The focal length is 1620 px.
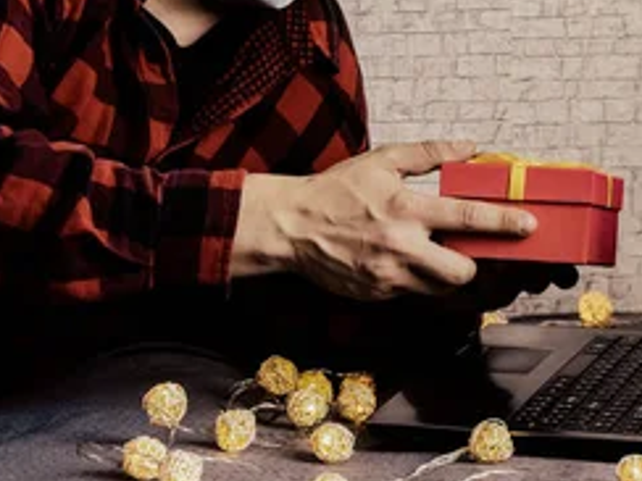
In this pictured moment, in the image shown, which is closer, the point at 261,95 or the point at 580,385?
the point at 580,385

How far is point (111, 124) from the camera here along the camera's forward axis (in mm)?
1476

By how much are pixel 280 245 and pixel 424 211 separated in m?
0.13

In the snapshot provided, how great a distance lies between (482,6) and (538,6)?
59 mm

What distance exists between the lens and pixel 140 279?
1239 mm

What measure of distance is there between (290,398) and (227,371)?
0.66 feet

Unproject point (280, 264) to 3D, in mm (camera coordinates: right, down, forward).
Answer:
(-32, 18, 1276)

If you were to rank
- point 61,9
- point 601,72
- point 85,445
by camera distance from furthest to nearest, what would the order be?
point 601,72
point 61,9
point 85,445

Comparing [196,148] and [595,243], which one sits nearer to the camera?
[595,243]

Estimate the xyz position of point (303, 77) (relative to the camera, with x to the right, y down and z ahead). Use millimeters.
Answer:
(-17, -163, 1612)

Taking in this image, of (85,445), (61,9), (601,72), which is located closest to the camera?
(85,445)

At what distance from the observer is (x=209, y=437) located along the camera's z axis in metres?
1.19

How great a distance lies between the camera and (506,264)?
1380mm

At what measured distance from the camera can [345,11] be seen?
1763mm

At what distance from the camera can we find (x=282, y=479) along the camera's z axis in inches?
43.5

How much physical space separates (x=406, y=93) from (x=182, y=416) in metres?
0.67

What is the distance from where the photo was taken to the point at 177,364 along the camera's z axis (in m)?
1.41

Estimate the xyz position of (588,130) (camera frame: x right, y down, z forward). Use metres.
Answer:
(0.29, -0.12, 1.75)

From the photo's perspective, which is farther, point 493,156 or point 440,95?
point 440,95

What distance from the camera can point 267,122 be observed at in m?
1.59

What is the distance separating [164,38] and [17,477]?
22.3 inches

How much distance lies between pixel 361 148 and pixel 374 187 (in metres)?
0.44

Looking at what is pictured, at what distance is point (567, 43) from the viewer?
1734 millimetres
